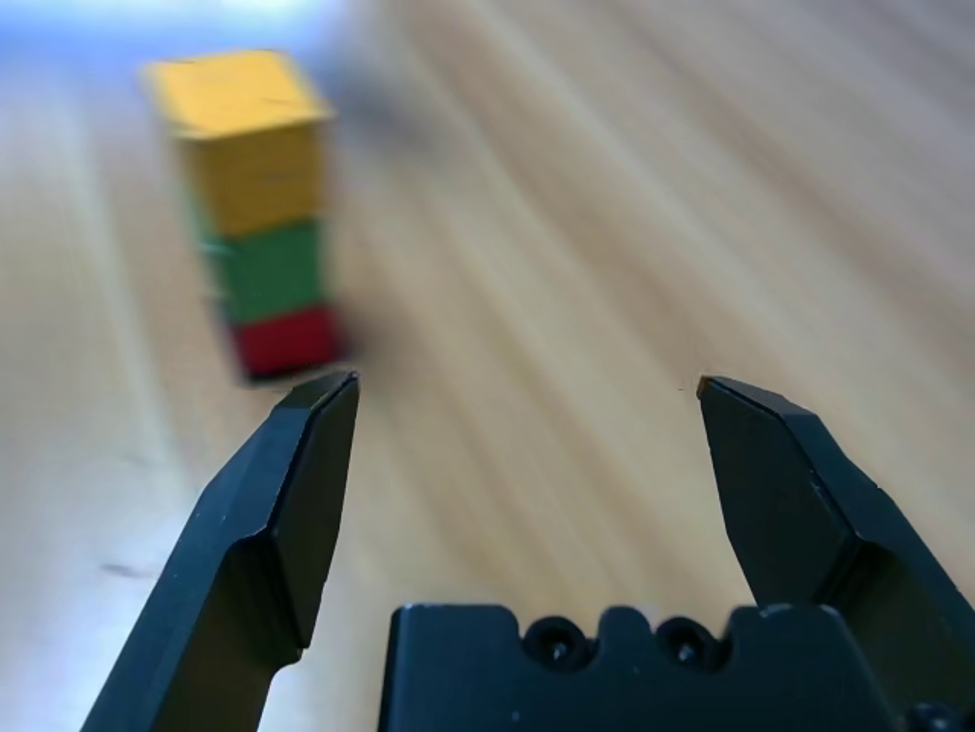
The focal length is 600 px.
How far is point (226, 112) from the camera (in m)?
0.172
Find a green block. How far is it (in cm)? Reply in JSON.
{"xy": [265, 273], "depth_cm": 21.0}
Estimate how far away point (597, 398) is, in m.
0.270
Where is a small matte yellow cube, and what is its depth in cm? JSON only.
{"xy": [246, 118], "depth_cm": 17.2}
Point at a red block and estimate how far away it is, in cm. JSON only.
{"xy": [296, 342], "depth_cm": 24.4}
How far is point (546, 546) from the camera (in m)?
0.224
